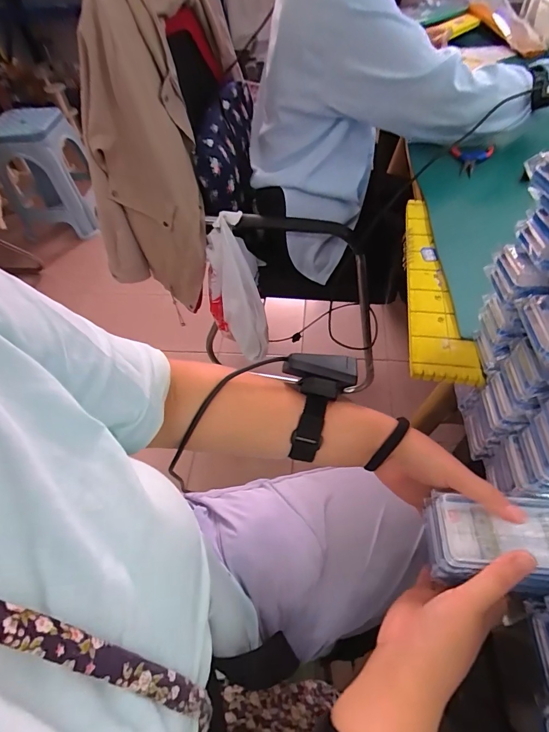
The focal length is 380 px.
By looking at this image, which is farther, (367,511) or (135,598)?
(367,511)

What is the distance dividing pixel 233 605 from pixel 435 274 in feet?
1.504

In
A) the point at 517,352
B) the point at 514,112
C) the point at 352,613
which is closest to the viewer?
the point at 517,352

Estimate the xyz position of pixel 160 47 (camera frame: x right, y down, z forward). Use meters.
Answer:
(-0.234, -0.653, 0.784)

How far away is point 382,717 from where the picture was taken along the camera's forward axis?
24.7 cm

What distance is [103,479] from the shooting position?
213 millimetres

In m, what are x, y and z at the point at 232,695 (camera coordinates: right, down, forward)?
(-0.034, 0.268, 0.311)

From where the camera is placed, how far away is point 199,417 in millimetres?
358

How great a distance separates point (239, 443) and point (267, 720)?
0.227 metres

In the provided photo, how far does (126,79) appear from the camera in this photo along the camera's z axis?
70.4cm

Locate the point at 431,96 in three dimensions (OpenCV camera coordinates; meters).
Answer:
(0.287, -0.490, 0.697)

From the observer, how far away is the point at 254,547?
403 millimetres

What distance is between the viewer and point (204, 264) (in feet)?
3.225

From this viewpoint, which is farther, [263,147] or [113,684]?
[263,147]

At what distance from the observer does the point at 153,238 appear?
3.094ft

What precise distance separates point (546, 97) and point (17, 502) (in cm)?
94.5

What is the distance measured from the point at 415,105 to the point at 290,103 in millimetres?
288

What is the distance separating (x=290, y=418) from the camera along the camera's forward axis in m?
0.359

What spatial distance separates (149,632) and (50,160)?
2.339m

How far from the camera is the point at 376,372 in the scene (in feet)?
4.598

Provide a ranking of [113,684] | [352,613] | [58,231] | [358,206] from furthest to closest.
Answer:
[58,231], [358,206], [352,613], [113,684]

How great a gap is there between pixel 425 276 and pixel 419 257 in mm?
48

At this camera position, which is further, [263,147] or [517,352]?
[263,147]
